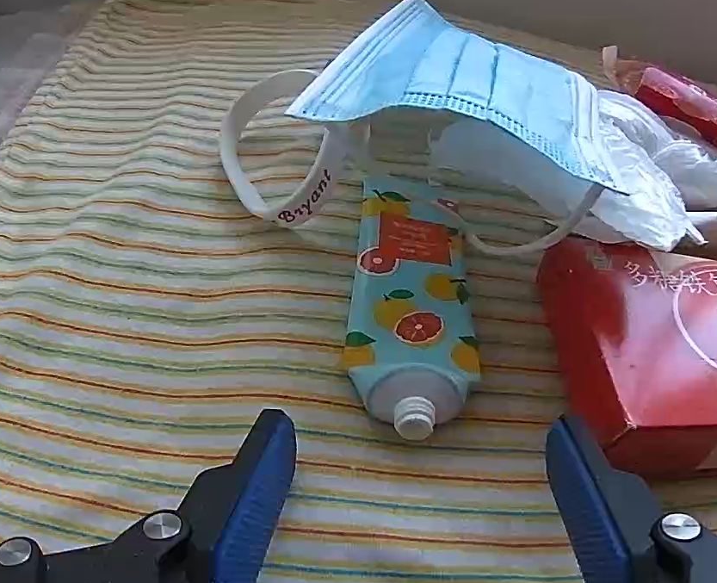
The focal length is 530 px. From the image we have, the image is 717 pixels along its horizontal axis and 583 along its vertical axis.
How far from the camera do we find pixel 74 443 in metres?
0.128

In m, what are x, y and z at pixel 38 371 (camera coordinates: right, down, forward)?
(-0.099, 0.024, 0.141)

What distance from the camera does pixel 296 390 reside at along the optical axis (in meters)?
0.142

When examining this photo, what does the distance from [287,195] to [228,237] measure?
2.8cm

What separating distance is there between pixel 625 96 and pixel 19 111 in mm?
297

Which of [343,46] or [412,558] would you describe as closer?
[412,558]

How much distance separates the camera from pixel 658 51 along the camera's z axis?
0.355 metres

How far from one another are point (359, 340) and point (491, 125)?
0.067m

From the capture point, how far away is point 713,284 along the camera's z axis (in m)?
0.153

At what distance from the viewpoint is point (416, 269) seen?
0.164 m

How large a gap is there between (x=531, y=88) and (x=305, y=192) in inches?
3.09

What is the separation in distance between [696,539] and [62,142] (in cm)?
26.4

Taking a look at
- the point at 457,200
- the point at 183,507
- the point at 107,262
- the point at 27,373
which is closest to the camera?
the point at 183,507

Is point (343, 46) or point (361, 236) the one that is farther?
point (343, 46)

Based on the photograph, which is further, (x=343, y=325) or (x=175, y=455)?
(x=343, y=325)

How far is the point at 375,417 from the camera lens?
13.6 cm

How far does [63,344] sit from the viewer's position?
14.7 cm

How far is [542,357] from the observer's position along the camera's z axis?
0.155 m

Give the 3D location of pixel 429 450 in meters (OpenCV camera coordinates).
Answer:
(0.018, 0.041, 0.133)

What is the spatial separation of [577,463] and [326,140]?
0.406 feet

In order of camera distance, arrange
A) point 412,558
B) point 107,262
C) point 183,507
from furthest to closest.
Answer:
1. point 107,262
2. point 412,558
3. point 183,507

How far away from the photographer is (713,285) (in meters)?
0.153

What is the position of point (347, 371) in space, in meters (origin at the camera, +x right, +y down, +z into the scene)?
(-0.003, 0.022, 0.143)
